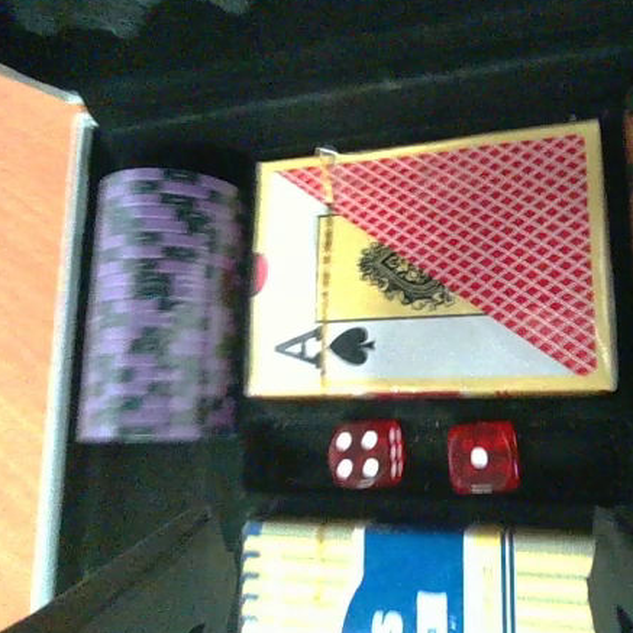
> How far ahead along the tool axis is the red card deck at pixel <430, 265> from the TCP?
Around 6.2 cm to go.
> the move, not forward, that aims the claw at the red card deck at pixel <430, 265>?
Just 0.5 cm right and 2.7 cm up.
